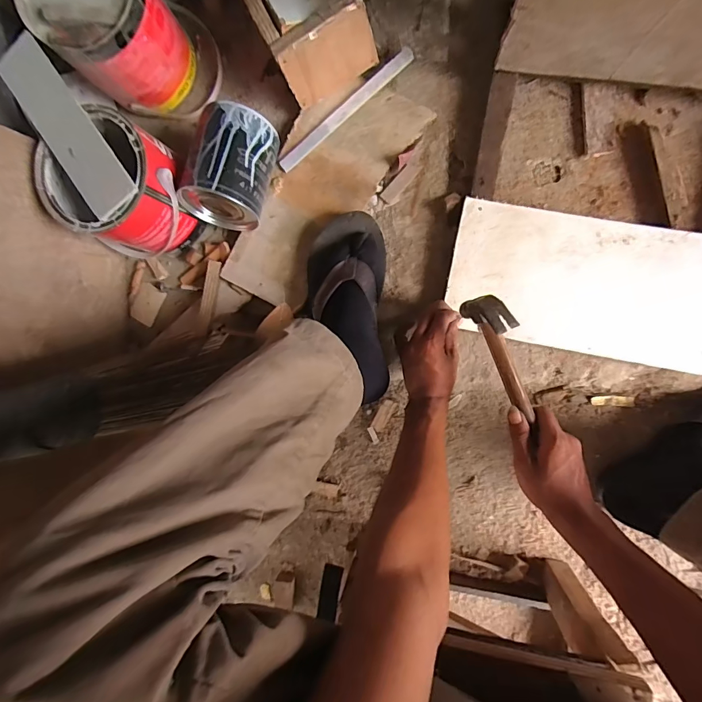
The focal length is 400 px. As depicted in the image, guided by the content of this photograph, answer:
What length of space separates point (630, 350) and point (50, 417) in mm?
661

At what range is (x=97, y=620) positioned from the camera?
0.18m

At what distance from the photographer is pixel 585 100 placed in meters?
0.53

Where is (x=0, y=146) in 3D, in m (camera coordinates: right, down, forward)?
(-0.418, -0.244, 0.476)

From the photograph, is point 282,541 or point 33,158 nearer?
point 33,158

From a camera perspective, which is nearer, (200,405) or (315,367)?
(200,405)

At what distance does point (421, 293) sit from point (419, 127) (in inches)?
9.10

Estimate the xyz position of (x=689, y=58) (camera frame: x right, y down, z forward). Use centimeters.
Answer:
(36.7, -31.8, 43.3)

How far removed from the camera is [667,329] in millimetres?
516

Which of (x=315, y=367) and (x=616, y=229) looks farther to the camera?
(x=616, y=229)

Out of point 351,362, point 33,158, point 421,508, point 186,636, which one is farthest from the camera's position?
point 33,158

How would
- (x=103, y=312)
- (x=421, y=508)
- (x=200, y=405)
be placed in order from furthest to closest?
1. (x=103, y=312)
2. (x=421, y=508)
3. (x=200, y=405)

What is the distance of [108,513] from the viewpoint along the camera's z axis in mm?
220

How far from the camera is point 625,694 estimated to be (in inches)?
15.56

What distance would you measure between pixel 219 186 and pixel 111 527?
16.12 inches

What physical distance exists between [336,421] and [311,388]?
1.71 inches

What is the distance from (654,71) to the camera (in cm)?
46.6

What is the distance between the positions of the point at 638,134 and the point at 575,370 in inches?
12.40

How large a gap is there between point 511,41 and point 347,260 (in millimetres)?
312

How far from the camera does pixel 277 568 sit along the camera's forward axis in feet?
2.22

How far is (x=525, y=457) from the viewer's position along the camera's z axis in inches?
17.32

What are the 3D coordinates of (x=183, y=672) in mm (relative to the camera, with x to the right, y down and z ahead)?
(-80, 153, 190)

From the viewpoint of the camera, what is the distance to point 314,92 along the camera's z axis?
55.5cm
